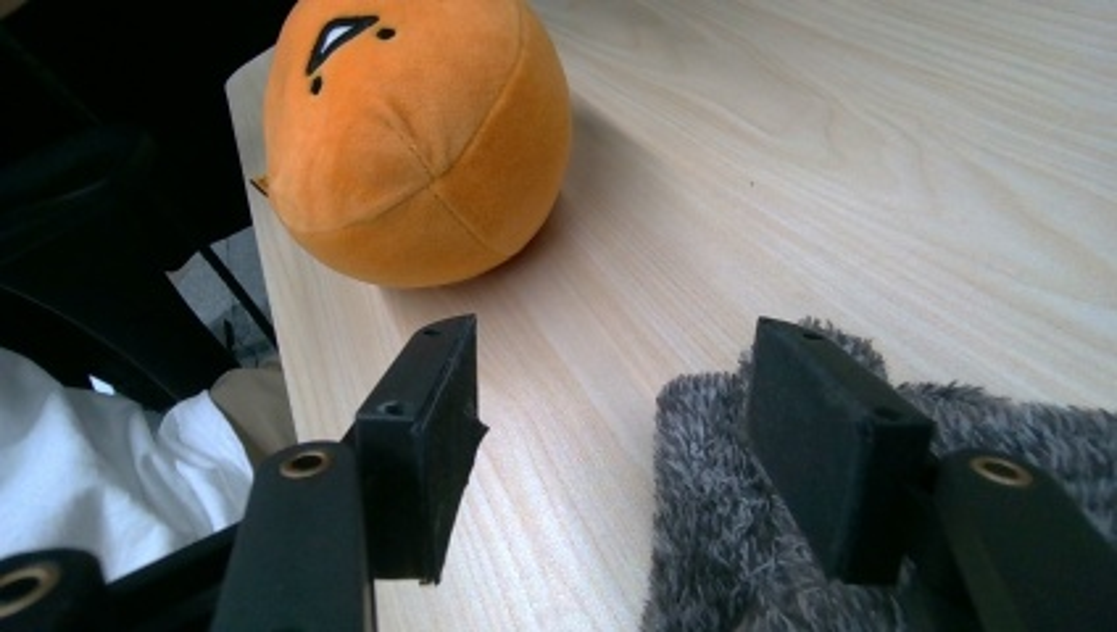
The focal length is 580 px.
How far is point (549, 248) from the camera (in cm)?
24.1
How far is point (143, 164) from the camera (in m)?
0.400
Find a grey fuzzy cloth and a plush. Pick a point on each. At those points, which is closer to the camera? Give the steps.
Grey fuzzy cloth: pixel (733, 580), depth ≈ 12.7 cm
Plush: pixel (417, 96), depth ≈ 17.3 cm
Comparison: 12.7 < 17.3
Answer: grey fuzzy cloth
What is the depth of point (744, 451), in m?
0.140
